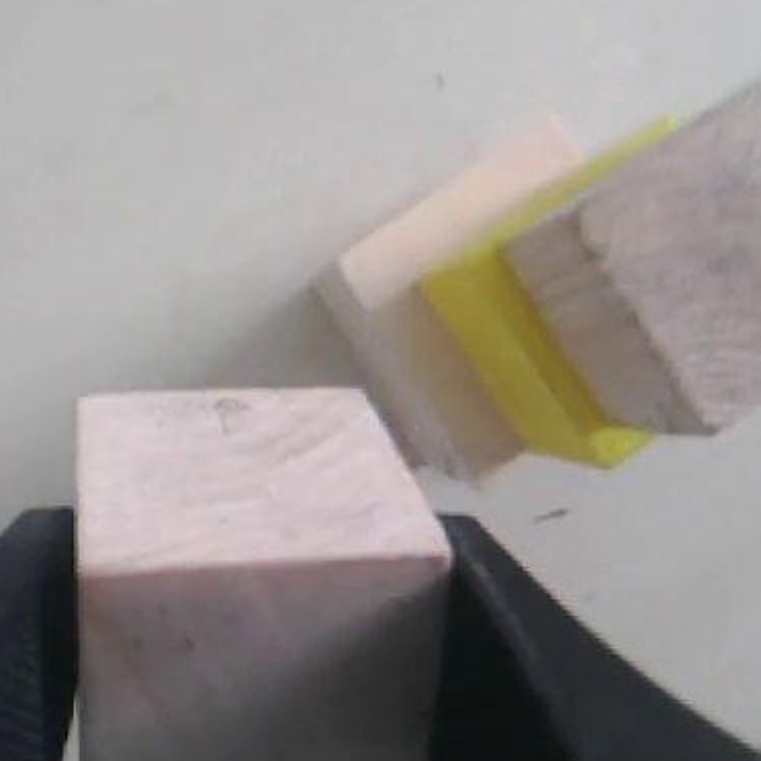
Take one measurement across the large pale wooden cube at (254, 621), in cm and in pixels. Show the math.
True size ~ 3.6 cm
Edges: (81, 624), (441, 619)
Size in the image = sqrt((441 - 81)**2 + (624 - 619)**2) = 360 px
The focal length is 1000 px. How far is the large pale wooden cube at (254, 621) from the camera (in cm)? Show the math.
Distance = focal length * true size / size in the image = 1000 * 3.6 / 360 = 10.0 cm
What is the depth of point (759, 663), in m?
0.374
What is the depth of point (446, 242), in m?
0.296
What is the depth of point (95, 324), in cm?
37.0
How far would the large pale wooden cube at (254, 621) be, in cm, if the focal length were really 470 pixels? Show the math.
Distance = focal length * true size / size in the image = 470 * 3.6 / 360 = 4.7 cm
